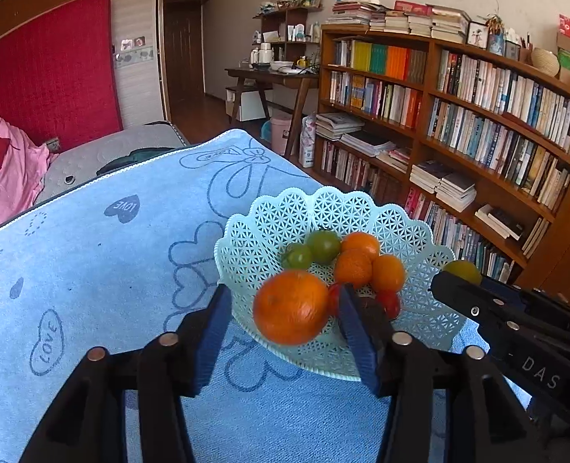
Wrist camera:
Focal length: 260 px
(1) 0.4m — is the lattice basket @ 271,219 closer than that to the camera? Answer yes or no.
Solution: yes
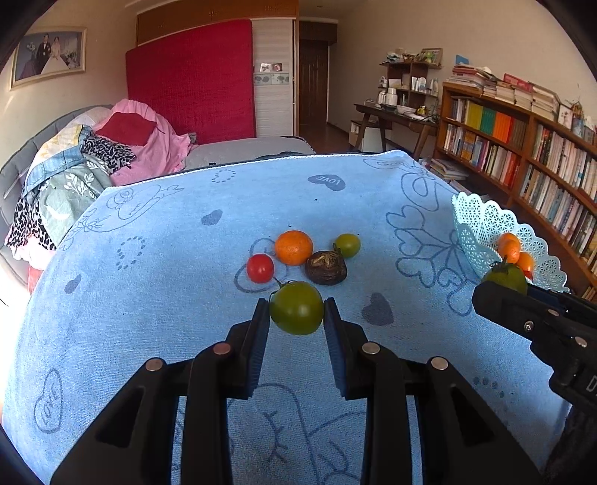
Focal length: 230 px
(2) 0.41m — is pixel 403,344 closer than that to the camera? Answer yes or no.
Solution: yes
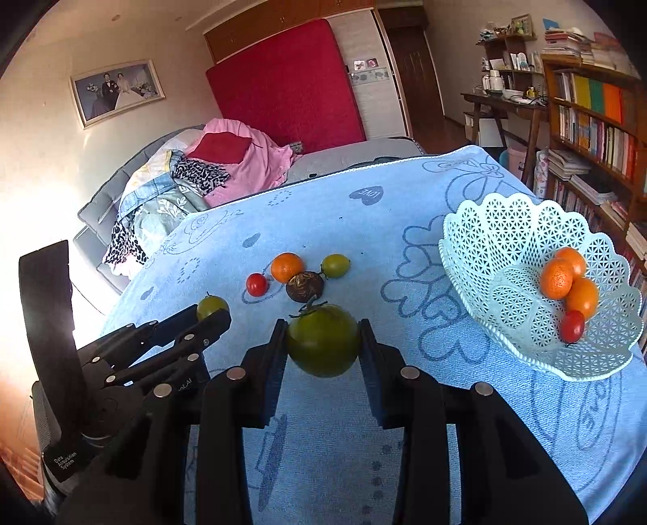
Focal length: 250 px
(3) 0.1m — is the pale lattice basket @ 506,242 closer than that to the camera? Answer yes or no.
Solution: no
